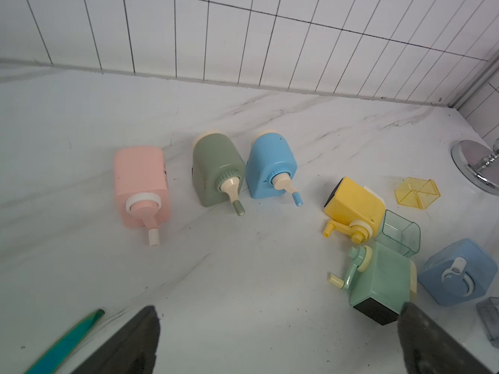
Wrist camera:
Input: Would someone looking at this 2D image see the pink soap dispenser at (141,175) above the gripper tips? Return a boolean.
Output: True.
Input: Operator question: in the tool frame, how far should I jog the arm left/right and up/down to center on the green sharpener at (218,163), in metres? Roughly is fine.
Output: 0.06 m left, 0.04 m down.
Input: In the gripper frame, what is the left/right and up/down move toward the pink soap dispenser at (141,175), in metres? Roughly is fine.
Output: 0.14 m left, 0.04 m down.
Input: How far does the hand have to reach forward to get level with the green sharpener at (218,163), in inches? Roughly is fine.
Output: ~9 in.
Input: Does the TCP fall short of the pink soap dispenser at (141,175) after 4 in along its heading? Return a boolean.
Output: True
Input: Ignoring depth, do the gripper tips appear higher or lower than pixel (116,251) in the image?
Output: Lower.
